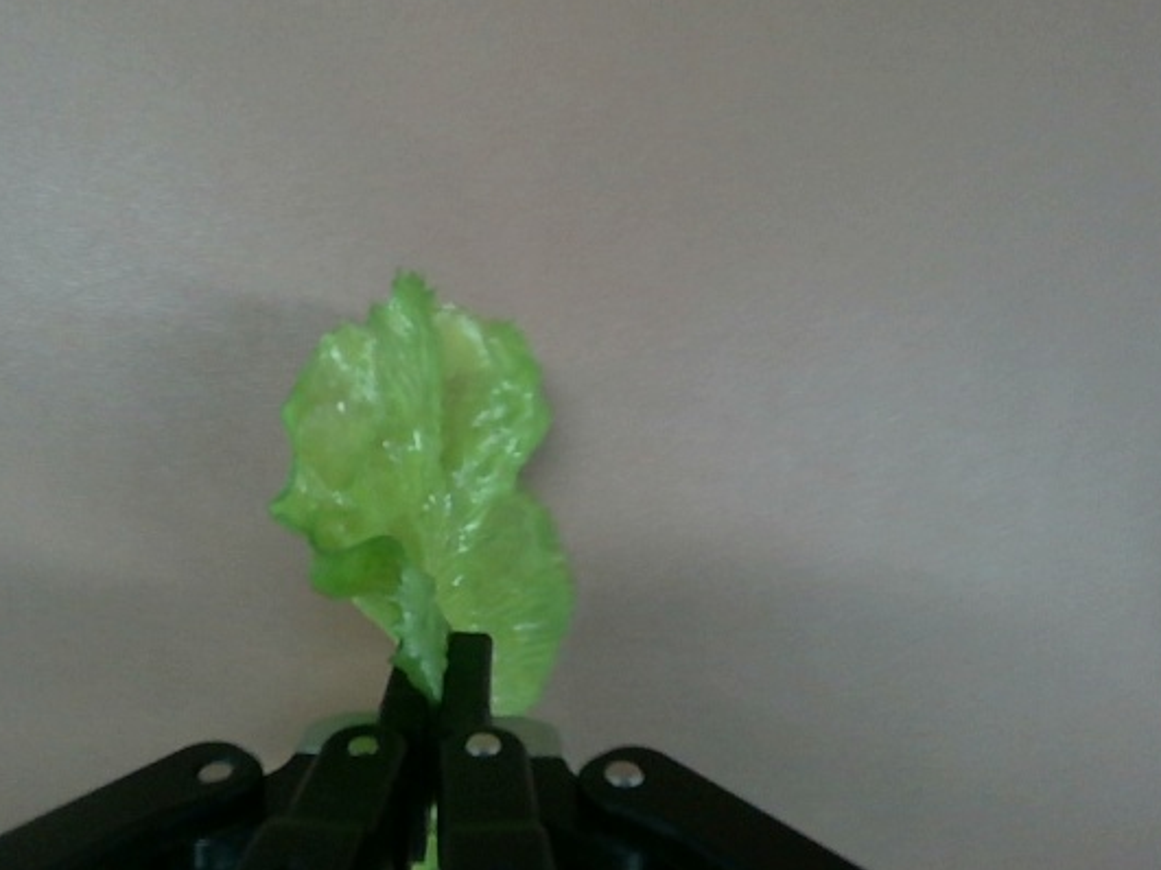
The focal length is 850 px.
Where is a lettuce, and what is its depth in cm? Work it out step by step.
Position in the image: (414, 416)
Endpoints: (389, 297), (439, 688)
Size in pixels = √((439 - 389)² + (688 - 297)²) = 394 px
Physical size ≈ 7.1 cm
Distance from the camera = focal length · physical size / size in pixels = 850 · 7.1 / 394 = 15.3 cm
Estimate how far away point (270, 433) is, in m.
0.221
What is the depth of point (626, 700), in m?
0.234
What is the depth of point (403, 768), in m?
0.117
